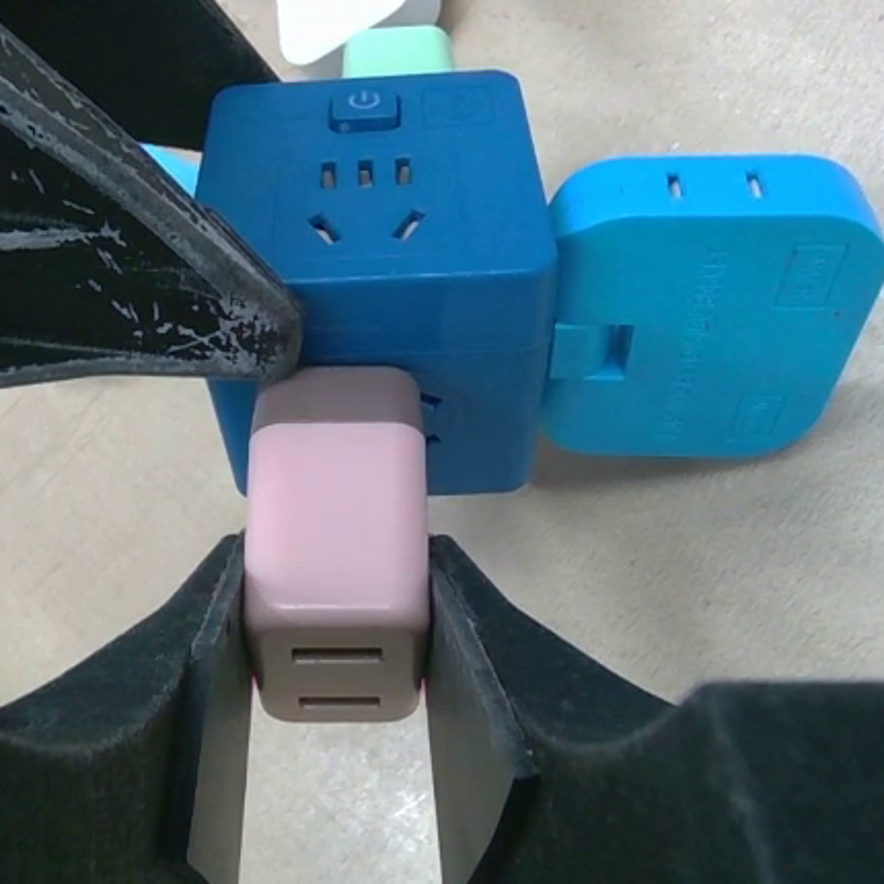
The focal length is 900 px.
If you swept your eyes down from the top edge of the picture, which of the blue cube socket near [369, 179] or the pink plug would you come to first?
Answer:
the blue cube socket
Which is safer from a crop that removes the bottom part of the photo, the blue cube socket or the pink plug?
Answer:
the blue cube socket
